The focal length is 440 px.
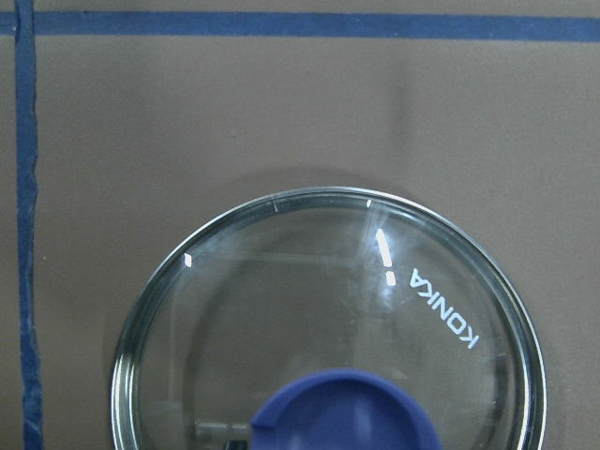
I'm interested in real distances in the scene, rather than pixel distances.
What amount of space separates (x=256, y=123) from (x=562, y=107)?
129mm

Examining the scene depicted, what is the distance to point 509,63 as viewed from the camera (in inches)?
7.14

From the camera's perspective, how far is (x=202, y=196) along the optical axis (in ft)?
0.622

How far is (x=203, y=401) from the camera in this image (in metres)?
0.193

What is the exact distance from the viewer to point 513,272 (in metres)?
0.188

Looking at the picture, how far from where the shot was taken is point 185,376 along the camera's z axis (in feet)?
0.633

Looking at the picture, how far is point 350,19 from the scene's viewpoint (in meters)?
0.182

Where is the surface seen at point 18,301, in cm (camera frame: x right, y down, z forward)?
(-12.8, 3.3, 19.7)

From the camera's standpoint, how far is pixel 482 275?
0.609ft

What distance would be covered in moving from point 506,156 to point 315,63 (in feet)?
0.295

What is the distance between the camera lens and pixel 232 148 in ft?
0.616

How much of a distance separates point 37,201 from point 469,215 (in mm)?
189

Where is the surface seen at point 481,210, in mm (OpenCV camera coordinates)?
(77, -7, 186)

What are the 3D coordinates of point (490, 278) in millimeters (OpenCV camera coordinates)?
(81, 22, 185)

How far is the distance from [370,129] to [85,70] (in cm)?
12.5

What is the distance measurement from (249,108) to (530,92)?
11.8cm

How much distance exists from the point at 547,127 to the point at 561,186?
2.5cm

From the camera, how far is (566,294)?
188mm
